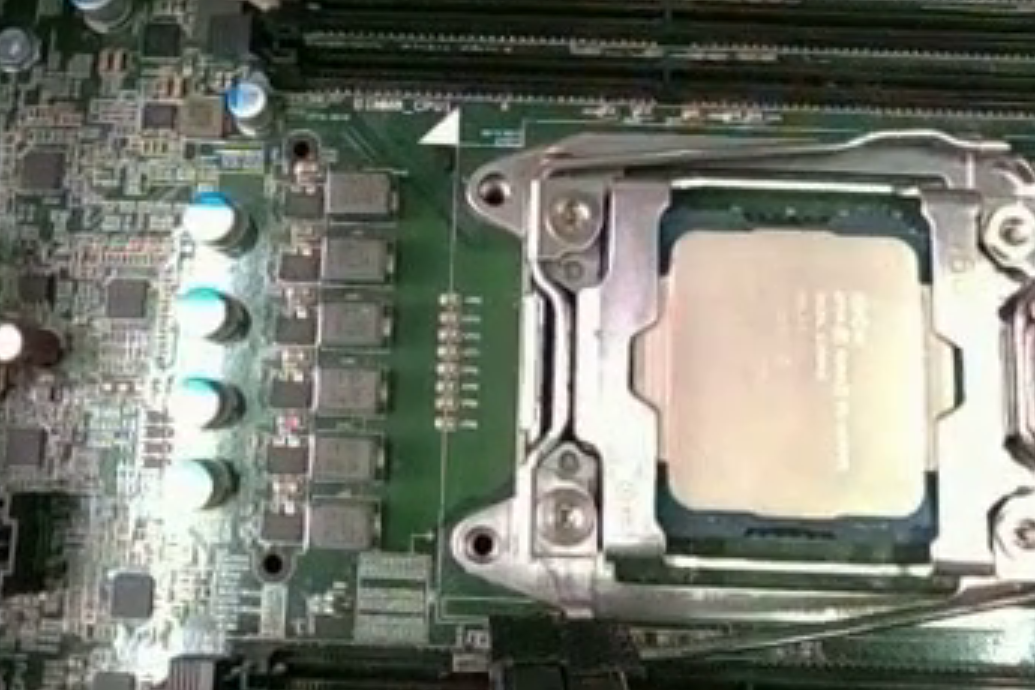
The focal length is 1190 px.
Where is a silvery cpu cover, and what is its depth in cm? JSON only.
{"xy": [565, 376], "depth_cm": 18.4}
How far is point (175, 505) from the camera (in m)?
0.18
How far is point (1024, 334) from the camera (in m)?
0.18
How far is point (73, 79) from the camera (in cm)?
19.9
